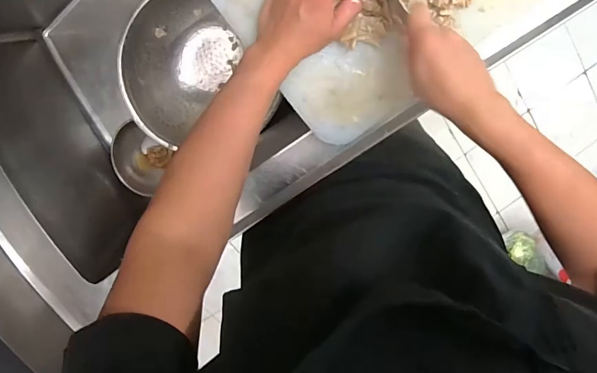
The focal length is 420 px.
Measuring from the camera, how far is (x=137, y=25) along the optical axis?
29.53 inches

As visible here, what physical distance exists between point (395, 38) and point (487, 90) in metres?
0.165

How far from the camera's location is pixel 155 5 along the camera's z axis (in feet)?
2.460

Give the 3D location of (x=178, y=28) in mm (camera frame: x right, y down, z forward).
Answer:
(-265, -316, 813)

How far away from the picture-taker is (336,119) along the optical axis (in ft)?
1.709

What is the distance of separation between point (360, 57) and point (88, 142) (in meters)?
0.687

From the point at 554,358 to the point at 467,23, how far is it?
1.420ft

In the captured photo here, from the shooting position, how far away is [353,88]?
19.86 inches

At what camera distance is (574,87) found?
52.92 inches

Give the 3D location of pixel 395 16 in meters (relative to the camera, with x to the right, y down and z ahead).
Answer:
(0.113, -0.209, 0.475)

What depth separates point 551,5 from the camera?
1.545ft

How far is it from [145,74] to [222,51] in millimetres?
174

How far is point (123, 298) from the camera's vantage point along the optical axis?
0.298 metres

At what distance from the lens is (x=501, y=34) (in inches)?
18.97

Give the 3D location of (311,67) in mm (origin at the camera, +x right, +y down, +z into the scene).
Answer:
(14, -143, 495)

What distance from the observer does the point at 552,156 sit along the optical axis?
1.104 feet
